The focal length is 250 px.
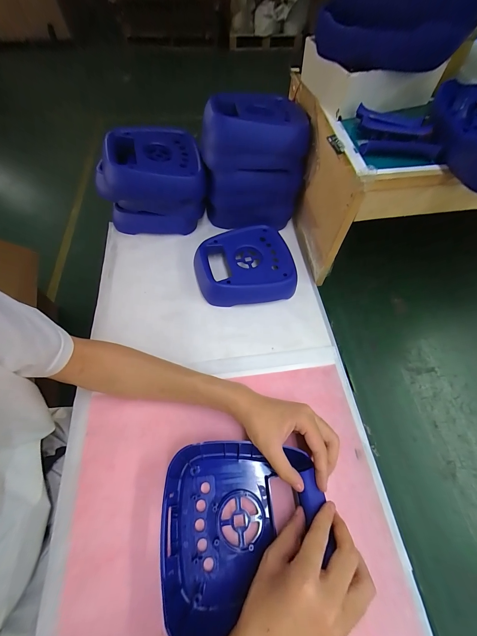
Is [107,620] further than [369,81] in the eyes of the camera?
No

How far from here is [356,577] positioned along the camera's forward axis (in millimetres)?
223

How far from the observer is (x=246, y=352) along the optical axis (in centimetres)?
39.8

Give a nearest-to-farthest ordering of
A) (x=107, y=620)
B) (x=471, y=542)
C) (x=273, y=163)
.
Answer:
(x=107, y=620), (x=471, y=542), (x=273, y=163)

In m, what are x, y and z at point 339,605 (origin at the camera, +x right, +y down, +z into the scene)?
(0.083, 0.237, 0.205)

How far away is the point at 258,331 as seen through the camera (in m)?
0.415

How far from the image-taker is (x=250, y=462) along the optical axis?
0.322 m

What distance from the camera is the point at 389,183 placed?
0.298 m

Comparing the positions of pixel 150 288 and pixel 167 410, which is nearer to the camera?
pixel 167 410

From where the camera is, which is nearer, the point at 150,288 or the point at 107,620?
the point at 107,620

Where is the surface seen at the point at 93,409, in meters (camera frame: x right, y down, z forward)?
(-0.204, 0.129, 0.350)

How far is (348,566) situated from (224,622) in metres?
0.136

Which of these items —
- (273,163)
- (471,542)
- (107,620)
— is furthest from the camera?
(273,163)

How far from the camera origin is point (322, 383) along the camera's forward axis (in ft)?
1.234

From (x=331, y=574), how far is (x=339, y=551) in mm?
20

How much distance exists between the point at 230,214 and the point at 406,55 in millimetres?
319

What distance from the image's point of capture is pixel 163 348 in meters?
0.390

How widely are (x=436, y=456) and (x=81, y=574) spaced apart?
46.4 centimetres

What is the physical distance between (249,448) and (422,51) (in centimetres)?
53.2

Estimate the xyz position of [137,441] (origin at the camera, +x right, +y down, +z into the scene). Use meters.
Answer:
(-0.136, 0.165, 0.332)

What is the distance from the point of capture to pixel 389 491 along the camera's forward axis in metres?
0.318

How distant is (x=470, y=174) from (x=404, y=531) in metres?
0.419

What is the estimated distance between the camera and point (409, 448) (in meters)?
0.346
